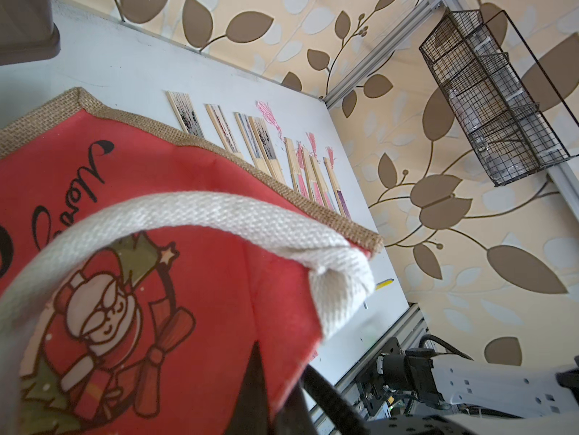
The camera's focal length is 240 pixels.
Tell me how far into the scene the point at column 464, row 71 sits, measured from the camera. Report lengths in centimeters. 59.6
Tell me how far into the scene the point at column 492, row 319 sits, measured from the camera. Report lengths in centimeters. 67.5
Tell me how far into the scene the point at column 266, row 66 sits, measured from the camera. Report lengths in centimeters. 67.5
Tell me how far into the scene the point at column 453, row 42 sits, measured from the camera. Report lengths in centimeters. 61.9
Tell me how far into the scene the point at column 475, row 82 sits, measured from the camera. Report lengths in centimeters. 58.5
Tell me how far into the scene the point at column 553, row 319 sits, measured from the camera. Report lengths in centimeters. 60.1
